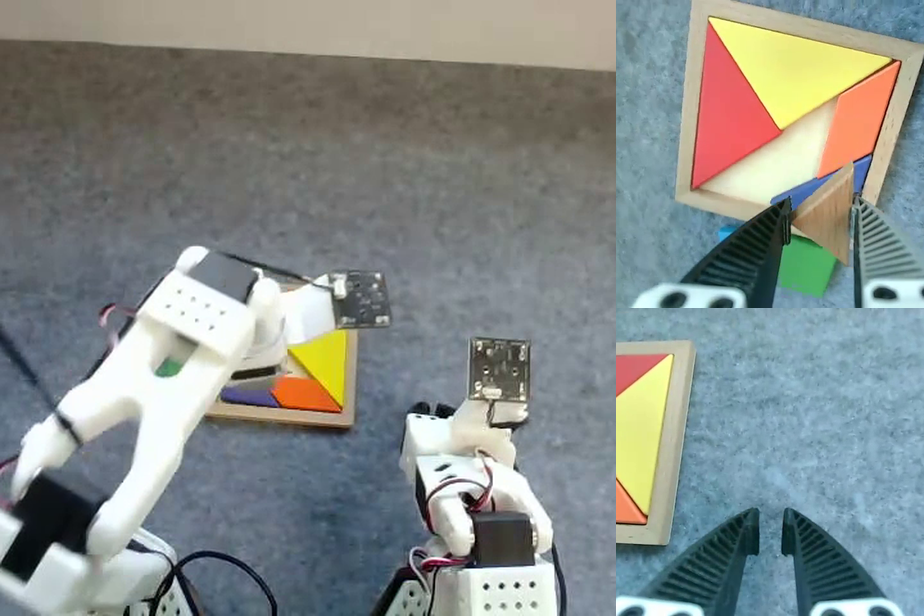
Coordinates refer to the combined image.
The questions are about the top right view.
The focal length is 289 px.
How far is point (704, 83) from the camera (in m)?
0.159
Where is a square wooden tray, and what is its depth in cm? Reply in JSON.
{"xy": [812, 31], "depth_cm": 14.5}
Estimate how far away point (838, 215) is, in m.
0.116
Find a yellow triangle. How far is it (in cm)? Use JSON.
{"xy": [793, 71], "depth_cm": 15.1}
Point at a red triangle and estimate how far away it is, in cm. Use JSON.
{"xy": [729, 122], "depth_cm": 16.4}
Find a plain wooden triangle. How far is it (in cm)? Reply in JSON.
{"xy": [828, 215], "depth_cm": 11.5}
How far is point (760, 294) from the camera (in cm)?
8.4
